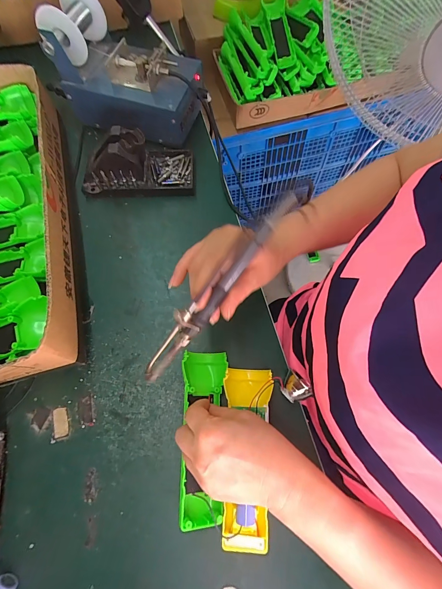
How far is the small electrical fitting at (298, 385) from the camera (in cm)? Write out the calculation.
Edge pixels: (288, 372), (311, 396)
Real size ≈ 3.6 cm
Size in pixels = √((311 - 288)² + (396 - 372)²) = 33 px
Focal length ≈ 290 px
Distance from the camera = focal length · real size / size in pixels = 290 · 3.6 / 33 = 31.6 cm
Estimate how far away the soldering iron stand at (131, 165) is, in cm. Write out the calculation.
Edge pixels: (84, 172), (194, 170)
Real size ≈ 15.4 cm
Size in pixels = √((194 - 84)² + (172 - 170)²) = 110 px
Distance from the camera = focal length · real size / size in pixels = 290 · 15.4 / 110 = 40.6 cm
